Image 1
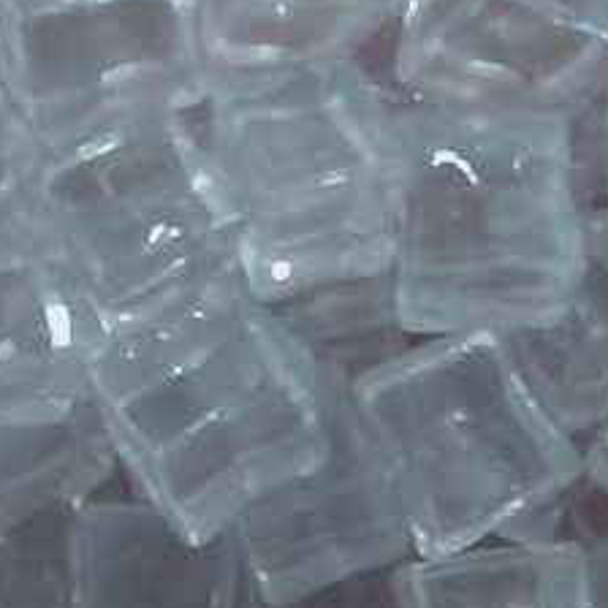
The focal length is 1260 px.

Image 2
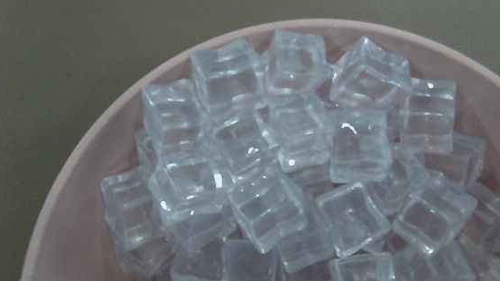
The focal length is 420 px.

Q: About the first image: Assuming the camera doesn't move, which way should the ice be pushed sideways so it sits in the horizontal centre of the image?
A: Left
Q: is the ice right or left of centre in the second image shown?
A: Right
